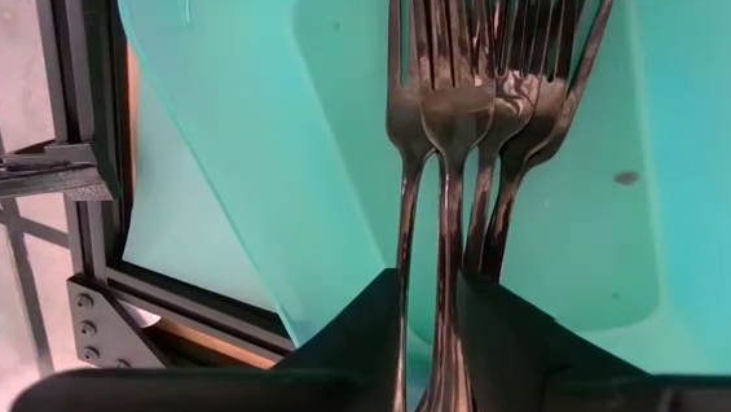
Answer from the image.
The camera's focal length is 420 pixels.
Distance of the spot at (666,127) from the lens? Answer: 13.5 centimeters
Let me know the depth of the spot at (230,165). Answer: 12.2 centimeters
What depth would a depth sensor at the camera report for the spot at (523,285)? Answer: 17.5 centimeters
